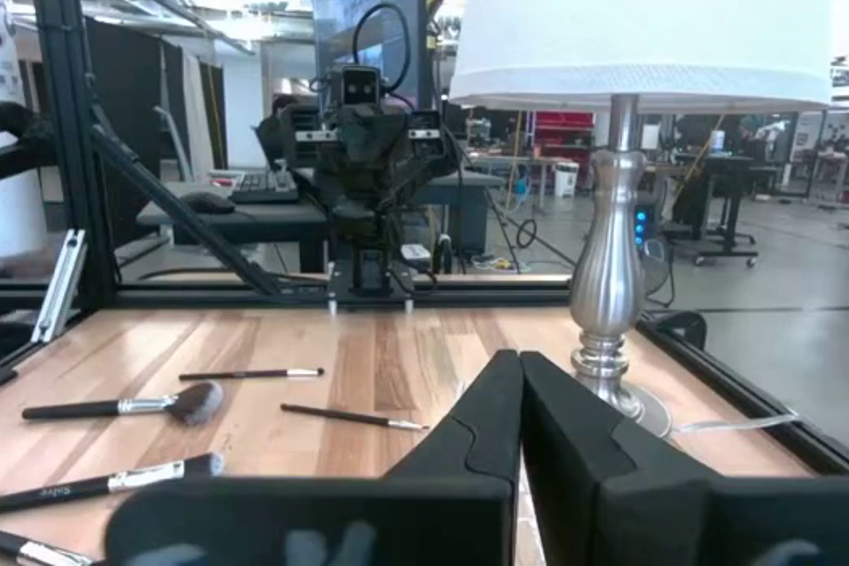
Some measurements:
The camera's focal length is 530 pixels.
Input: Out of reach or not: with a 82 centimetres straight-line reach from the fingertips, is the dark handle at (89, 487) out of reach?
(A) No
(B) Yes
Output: A
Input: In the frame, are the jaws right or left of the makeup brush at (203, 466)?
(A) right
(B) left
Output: A
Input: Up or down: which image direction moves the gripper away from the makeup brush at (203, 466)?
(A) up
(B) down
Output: A
